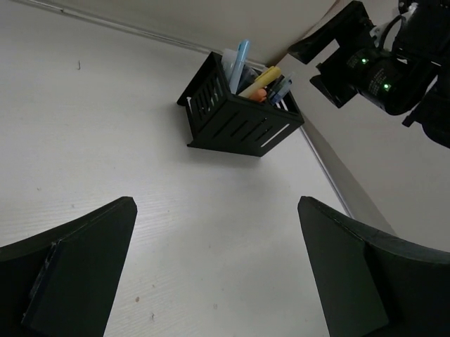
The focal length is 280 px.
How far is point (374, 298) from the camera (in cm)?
7.5
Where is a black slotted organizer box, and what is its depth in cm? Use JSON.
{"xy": [232, 123], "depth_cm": 46.4}
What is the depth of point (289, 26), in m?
0.78
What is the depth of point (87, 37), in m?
0.48
